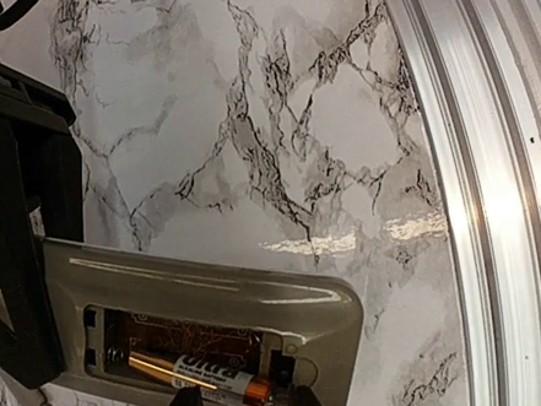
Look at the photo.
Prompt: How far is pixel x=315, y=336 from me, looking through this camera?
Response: approx. 10.6 centimeters

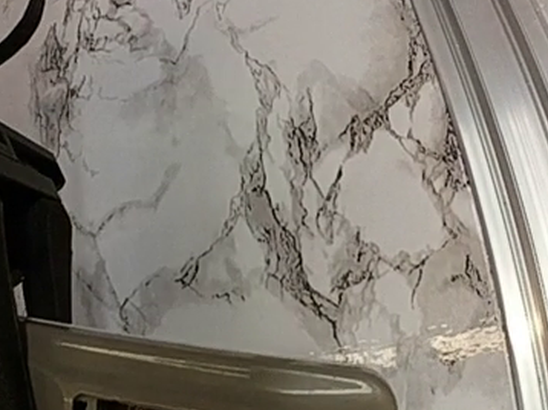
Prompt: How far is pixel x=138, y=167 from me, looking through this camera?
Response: approx. 25.4 centimeters

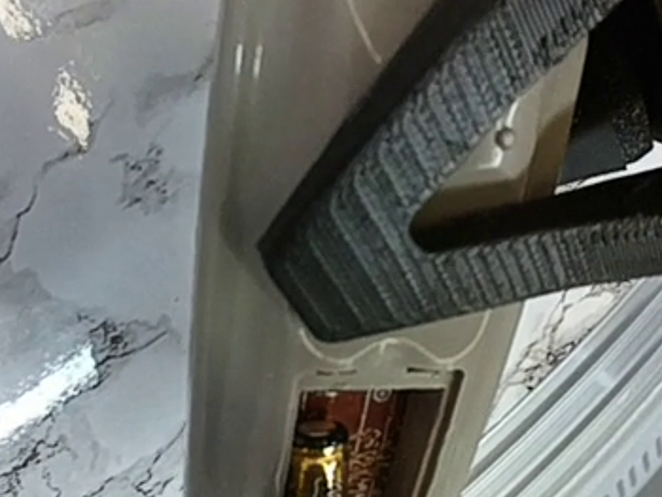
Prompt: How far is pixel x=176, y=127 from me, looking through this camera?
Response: approx. 14.8 centimeters

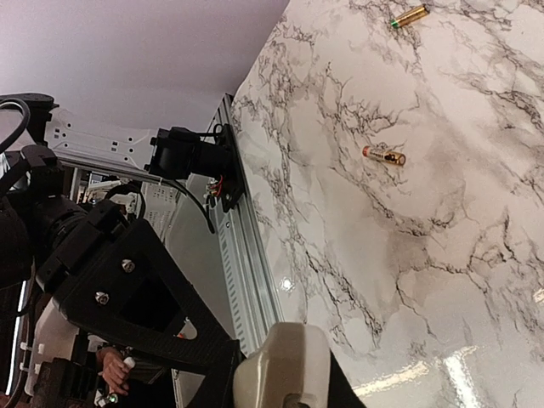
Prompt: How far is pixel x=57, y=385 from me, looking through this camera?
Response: approx. 11.0 centimeters

